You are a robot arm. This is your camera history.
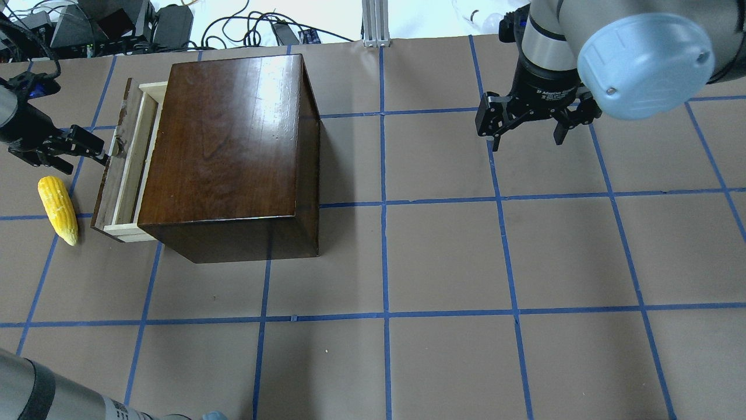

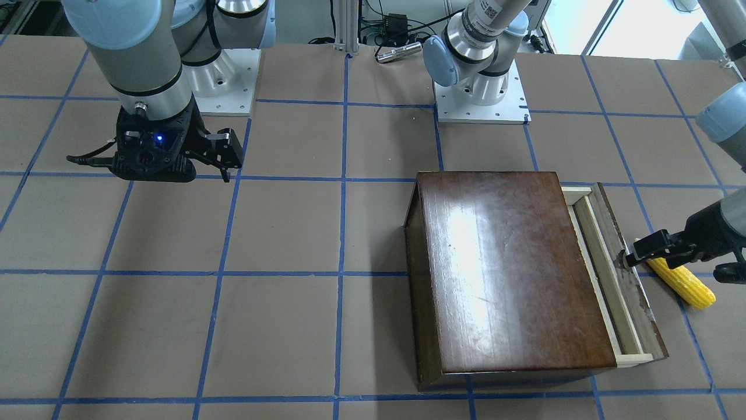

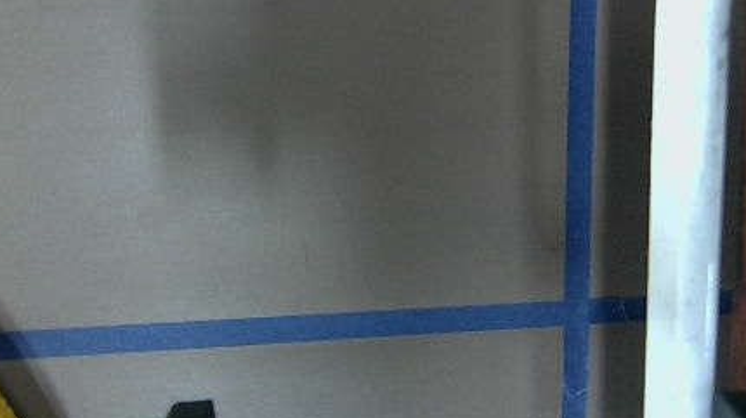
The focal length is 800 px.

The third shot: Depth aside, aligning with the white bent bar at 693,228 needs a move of 3.8 centimeters right and 4.3 centimeters up.
